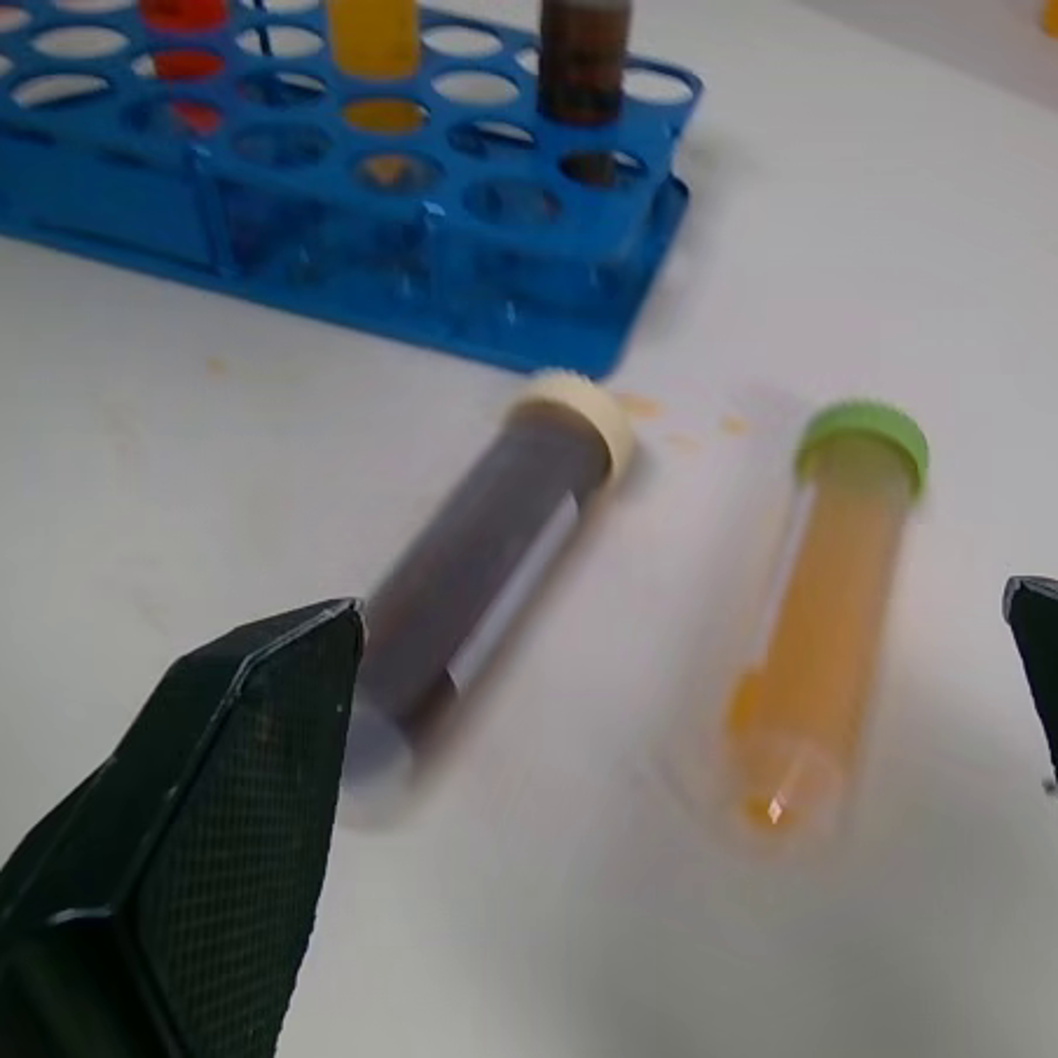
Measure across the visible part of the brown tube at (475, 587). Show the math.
Real size ≈ 3.0 cm
Endpoints: (412, 540), (516, 617)
Size in the image = √((516 - 412)² + (617 - 540)²) = 129 px
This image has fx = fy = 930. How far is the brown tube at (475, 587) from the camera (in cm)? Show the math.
Distance = focal length · real size / size in the image = 930 · 3.0 / 129 = 21.6 cm
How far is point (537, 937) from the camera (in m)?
0.17
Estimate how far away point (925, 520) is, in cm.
25.4
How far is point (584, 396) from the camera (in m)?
0.23
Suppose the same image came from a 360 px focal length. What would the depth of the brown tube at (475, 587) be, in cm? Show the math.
Distance = focal length · real size / size in the image = 360 · 3.0 / 129 = 8.4 cm
